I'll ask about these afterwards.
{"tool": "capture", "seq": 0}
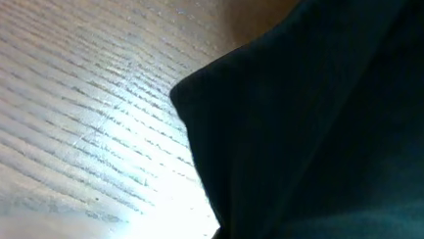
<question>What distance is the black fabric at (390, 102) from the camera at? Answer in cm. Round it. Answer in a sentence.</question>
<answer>The depth at the black fabric at (390, 102) is 14 centimeters.</answer>
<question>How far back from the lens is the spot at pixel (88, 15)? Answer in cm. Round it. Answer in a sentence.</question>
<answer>The camera sees the spot at pixel (88, 15) at a depth of 14 centimeters.</answer>
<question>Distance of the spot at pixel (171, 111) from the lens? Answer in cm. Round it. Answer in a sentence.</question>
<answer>The spot at pixel (171, 111) sits 15 centimeters from the camera.</answer>
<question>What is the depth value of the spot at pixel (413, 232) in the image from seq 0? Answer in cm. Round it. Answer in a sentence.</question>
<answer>The spot at pixel (413, 232) in the image from seq 0 lies at roughly 16 centimeters from the camera.</answer>
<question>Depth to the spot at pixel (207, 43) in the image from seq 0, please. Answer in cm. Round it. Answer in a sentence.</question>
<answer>The distance from the camera to the spot at pixel (207, 43) in the image from seq 0 is 14 centimeters.</answer>
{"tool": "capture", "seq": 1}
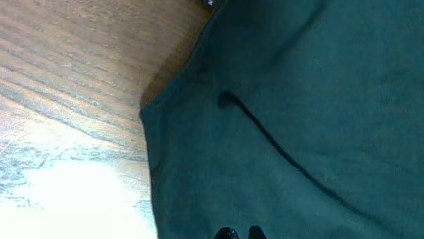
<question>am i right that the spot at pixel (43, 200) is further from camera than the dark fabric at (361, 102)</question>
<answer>No</answer>
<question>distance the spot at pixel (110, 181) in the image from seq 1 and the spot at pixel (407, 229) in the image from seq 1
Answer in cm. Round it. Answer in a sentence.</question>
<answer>In the real scene, the spot at pixel (110, 181) in the image from seq 1 and the spot at pixel (407, 229) in the image from seq 1 are separated by 24 centimeters, point to point.</answer>
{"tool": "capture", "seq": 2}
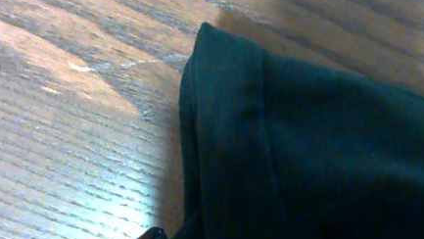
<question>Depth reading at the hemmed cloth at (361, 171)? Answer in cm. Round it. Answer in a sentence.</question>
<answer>The hemmed cloth at (361, 171) has a depth from the camera of 10 centimeters.</answer>
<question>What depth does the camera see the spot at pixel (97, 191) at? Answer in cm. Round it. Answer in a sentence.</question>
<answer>From where the picture was taken, the spot at pixel (97, 191) is about 11 centimeters away.</answer>
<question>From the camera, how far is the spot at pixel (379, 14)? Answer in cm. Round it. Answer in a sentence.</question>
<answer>Looking through the camera, the spot at pixel (379, 14) is about 10 centimeters away.</answer>
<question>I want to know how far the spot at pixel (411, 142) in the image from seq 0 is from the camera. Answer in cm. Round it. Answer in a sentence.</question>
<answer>The depth of the spot at pixel (411, 142) in the image from seq 0 is 15 centimeters.</answer>
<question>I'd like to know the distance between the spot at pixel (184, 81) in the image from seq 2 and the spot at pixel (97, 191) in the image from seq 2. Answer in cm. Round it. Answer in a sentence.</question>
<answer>The segment joining the spot at pixel (184, 81) in the image from seq 2 and the spot at pixel (97, 191) in the image from seq 2 has a length of 5 centimeters.</answer>
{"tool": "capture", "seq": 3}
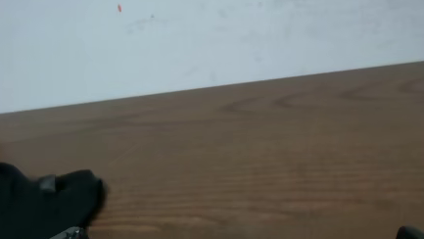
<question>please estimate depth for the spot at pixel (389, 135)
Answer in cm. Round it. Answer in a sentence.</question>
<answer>Relative to the camera, the spot at pixel (389, 135) sits at a depth of 40 centimeters.</answer>
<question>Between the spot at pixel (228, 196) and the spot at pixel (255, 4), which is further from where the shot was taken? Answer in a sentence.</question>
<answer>Of the two, the spot at pixel (255, 4) and the spot at pixel (228, 196), the farther is the spot at pixel (255, 4).</answer>
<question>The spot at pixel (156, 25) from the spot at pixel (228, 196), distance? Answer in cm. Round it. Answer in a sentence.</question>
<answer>The segment joining the spot at pixel (156, 25) and the spot at pixel (228, 196) has a length of 36 centimeters.</answer>
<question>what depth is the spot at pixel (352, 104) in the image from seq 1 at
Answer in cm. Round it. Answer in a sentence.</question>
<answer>The spot at pixel (352, 104) in the image from seq 1 is at a depth of 24 centimeters.</answer>
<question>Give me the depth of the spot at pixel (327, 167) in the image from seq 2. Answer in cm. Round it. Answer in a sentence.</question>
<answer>Looking through the camera, the spot at pixel (327, 167) in the image from seq 2 is about 10 centimeters away.</answer>
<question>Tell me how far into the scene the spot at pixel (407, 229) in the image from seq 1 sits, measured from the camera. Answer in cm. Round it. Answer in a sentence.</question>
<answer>The distance between the lens and the spot at pixel (407, 229) in the image from seq 1 is 26 centimeters.</answer>
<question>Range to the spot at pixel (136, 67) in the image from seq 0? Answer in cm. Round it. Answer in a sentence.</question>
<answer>In camera coordinates, the spot at pixel (136, 67) in the image from seq 0 has a depth of 14 centimeters.</answer>
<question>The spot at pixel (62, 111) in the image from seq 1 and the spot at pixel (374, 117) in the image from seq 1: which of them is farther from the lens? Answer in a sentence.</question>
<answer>Between the spot at pixel (62, 111) in the image from seq 1 and the spot at pixel (374, 117) in the image from seq 1, the object deeper in the scene is the spot at pixel (374, 117) in the image from seq 1.</answer>
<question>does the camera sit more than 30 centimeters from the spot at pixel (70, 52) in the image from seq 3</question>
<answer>Yes</answer>
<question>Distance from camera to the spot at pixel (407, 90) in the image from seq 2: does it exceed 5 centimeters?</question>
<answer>Yes</answer>
